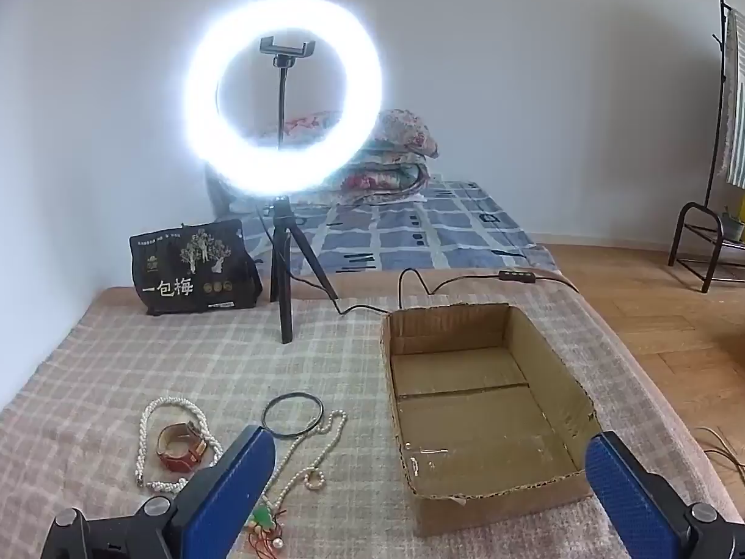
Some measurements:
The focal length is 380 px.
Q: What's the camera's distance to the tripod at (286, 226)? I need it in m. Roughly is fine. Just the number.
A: 0.50
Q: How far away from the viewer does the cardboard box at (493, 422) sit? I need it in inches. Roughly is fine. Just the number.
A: 15
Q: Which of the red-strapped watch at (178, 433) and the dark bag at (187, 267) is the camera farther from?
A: dark bag
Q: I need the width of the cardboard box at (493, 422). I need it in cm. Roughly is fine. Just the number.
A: 19
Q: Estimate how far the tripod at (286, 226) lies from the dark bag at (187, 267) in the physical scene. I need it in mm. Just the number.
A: 208
